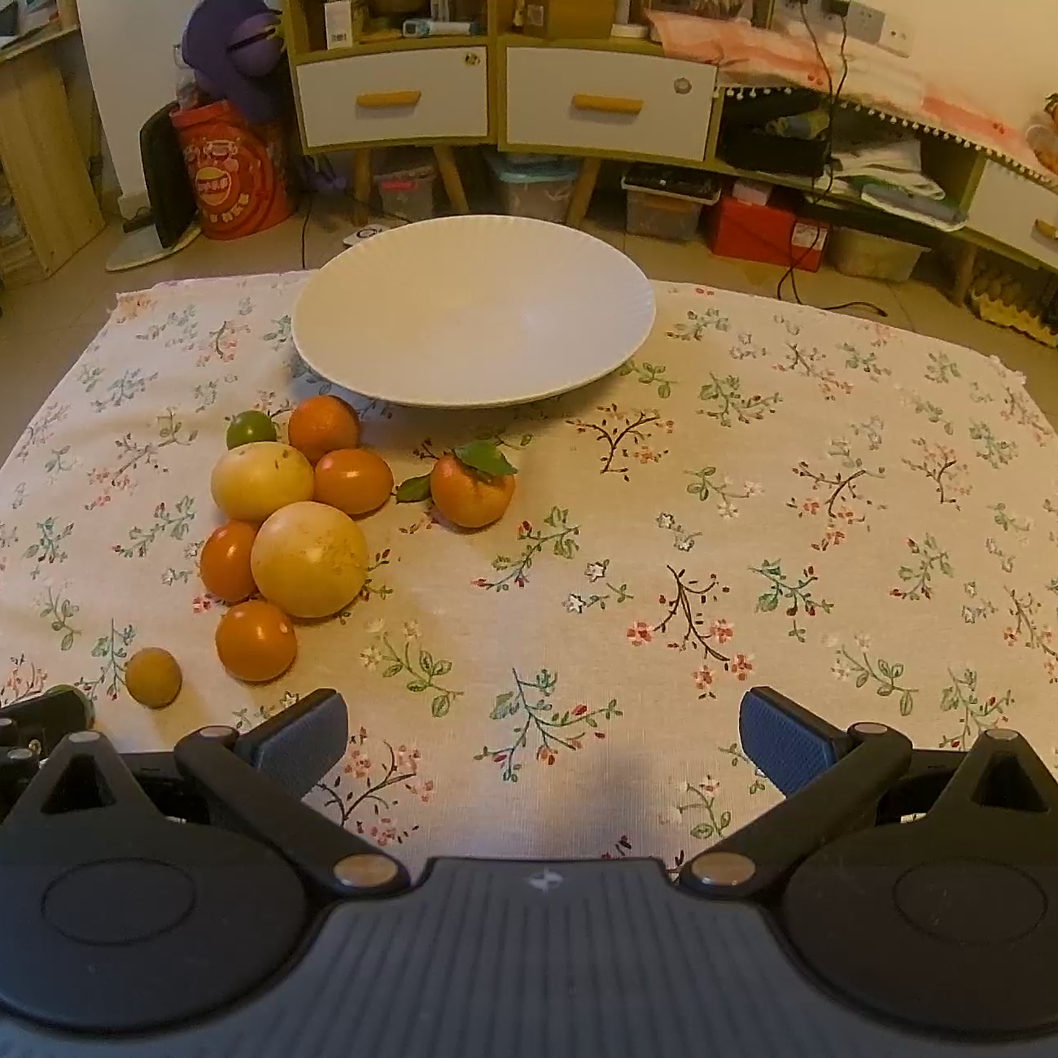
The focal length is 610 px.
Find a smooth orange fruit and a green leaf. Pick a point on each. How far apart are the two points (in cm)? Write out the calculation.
Smooth orange fruit: pixel (469, 497), depth ~ 26.6 cm
Green leaf: pixel (483, 456), depth ~ 26.2 cm
Offset in the image plane ~ 1.9 cm
Depth offset = 26.6 - 26.2 = 0.4 cm
Straight-line distance = sqrt(offset in the image plane**2 + depth offset**2) = sqrt(1.9**2 + 0.4**2) = 1.9 cm
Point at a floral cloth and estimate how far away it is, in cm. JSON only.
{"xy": [840, 512], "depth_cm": 28.7}
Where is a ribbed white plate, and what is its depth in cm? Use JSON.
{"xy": [483, 310], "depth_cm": 37.2}
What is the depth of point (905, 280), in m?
1.08
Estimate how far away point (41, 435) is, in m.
0.31
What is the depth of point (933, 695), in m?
0.23
